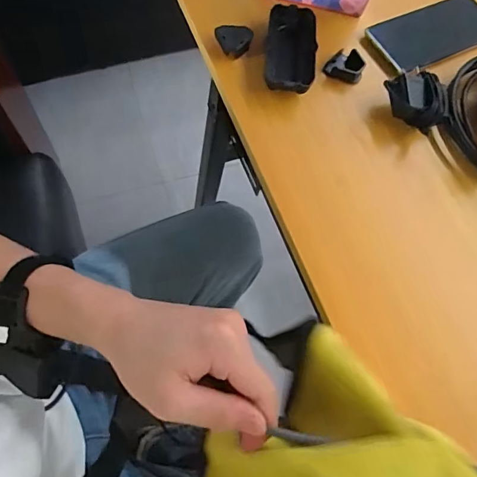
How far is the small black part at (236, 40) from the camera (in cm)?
48.2
